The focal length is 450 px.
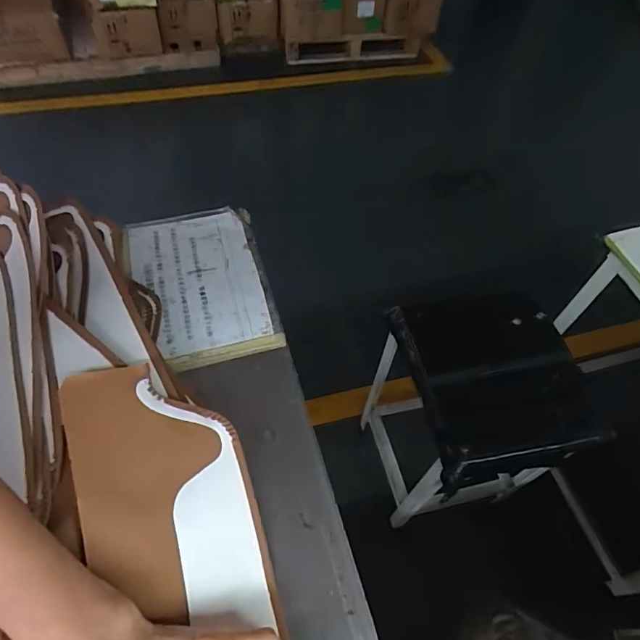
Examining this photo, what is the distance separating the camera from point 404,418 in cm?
128.1

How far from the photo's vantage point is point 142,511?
12.60 inches

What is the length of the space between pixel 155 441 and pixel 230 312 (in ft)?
0.653

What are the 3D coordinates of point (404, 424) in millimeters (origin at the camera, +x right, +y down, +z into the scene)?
(240, 300, 1278)

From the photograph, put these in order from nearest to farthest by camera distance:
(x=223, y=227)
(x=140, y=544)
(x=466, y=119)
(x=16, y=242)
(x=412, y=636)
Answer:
(x=140, y=544) → (x=16, y=242) → (x=223, y=227) → (x=412, y=636) → (x=466, y=119)

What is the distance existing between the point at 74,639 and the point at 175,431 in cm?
14.4

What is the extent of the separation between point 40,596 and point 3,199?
1.245 ft

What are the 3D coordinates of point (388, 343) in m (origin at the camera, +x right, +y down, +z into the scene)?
(0.151, 0.052, 0.989)

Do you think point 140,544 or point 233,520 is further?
point 233,520

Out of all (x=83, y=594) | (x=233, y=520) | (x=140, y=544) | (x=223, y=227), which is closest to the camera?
(x=83, y=594)

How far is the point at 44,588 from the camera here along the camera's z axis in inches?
10.13

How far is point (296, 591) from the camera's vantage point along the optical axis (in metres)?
0.359

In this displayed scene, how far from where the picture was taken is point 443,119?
126.1 centimetres

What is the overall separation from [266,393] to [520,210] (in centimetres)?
119.3

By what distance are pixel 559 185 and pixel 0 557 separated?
1444 mm

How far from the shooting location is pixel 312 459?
41.4cm

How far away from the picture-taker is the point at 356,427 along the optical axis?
54.99 inches

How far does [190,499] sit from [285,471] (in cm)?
9.7

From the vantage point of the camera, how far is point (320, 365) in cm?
176.9

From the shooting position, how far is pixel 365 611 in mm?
352

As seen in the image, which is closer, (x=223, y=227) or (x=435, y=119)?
(x=223, y=227)

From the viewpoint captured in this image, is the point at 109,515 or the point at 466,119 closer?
the point at 109,515

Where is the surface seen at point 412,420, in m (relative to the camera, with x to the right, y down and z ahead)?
(0.265, 0.289, 1.276)
